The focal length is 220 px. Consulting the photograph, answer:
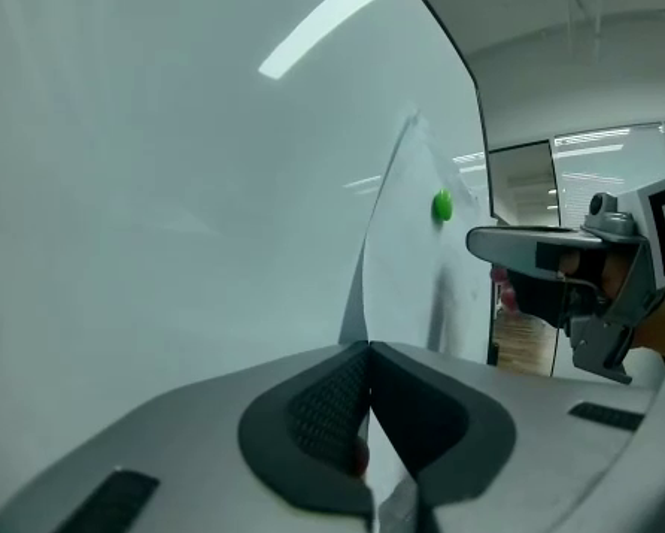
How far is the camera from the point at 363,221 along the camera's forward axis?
0.377ft

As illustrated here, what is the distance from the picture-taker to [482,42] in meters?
1.318

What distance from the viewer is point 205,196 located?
0.218 ft

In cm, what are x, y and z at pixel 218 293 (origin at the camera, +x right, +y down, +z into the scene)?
(-3.7, 0.9, 7.2)

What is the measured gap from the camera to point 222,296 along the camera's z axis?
0.073 metres

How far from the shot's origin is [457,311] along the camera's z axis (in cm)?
22.1

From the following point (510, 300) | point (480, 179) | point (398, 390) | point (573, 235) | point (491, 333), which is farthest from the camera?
point (491, 333)

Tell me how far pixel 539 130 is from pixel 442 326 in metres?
2.632

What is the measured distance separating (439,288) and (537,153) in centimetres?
273.7

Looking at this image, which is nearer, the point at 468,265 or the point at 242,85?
the point at 242,85

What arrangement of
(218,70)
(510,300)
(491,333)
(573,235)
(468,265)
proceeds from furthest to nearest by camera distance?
1. (491,333)
2. (468,265)
3. (510,300)
4. (573,235)
5. (218,70)

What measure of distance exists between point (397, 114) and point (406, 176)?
0.155ft

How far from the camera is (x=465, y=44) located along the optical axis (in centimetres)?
140.6

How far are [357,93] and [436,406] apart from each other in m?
0.154

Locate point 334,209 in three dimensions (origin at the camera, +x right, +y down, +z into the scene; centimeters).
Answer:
(0.1, -2.6, 10.2)

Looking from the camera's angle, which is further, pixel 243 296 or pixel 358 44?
pixel 358 44

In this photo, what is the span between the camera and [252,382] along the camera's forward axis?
0.079 metres

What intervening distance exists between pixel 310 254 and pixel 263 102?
65 mm

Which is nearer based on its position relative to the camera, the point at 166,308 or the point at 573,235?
the point at 166,308

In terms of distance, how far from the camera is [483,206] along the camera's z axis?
306mm

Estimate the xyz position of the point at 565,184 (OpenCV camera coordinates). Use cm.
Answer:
(215.1, -70.1, 132.5)

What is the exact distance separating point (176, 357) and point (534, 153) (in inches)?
114.52

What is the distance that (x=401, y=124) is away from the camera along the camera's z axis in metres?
0.136
